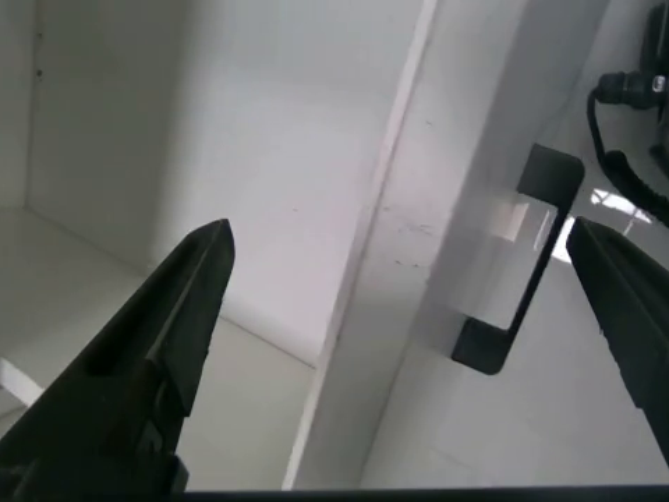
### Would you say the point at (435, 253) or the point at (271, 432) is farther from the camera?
the point at (271, 432)

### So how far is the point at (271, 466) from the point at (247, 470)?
about 0.5 in

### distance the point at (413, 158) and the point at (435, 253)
about 0.9 in

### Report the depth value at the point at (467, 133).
about 3.8 in

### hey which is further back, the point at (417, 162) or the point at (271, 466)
the point at (271, 466)

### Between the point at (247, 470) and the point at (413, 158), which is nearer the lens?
the point at (413, 158)

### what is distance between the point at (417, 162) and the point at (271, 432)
about 8.8 in

